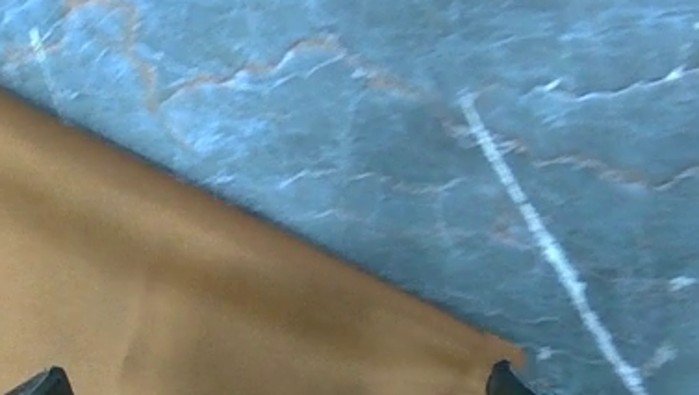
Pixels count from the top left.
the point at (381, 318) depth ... 16.1 centimetres
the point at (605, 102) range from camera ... 16.0 centimetres
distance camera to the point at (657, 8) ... 16.0 centimetres
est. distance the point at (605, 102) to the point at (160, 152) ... 8.8 centimetres
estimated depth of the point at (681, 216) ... 15.9 centimetres
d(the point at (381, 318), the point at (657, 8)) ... 7.8 centimetres
